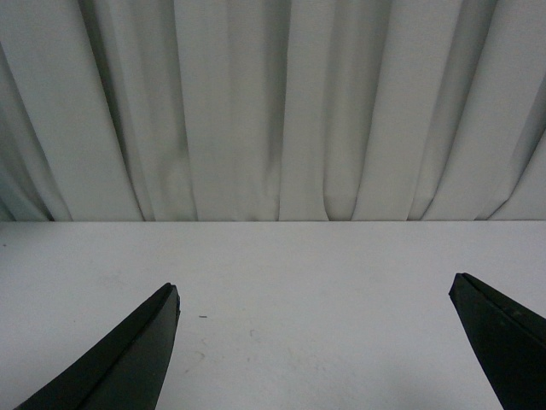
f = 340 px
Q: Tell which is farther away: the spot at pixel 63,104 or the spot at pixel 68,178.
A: the spot at pixel 68,178
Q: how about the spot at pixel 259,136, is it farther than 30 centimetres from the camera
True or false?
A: true
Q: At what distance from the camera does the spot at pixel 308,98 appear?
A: ~42.7 centimetres
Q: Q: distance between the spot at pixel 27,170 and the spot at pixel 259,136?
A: ~35.6 centimetres
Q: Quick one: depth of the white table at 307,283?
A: ~43.9 centimetres
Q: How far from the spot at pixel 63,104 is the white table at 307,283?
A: ~39.0 centimetres
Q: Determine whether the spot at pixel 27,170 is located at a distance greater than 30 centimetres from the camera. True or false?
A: true
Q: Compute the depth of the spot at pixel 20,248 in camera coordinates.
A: ~51.4 centimetres
